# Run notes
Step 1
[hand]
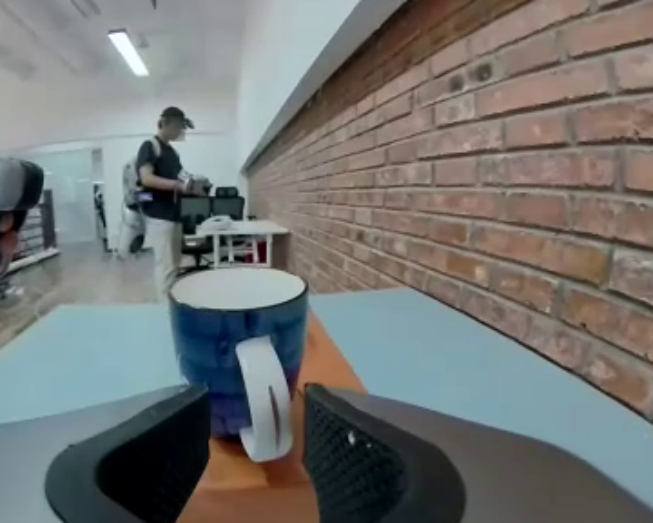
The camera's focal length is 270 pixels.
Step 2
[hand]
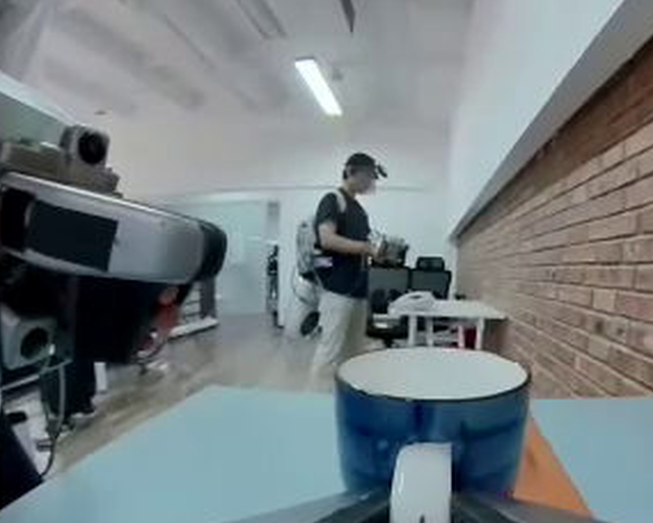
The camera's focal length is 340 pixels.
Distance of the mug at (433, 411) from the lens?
It's roughly 0.10 m from the lens.
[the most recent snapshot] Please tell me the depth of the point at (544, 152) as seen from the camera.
The depth is 1.10 m.
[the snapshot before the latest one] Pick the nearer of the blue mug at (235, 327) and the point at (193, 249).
Going with the blue mug at (235, 327).
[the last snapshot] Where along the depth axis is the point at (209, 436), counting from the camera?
Approximately 0.41 m.
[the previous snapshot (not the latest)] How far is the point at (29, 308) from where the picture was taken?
1.62 m from the camera.
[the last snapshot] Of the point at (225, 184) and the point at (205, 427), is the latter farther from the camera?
no
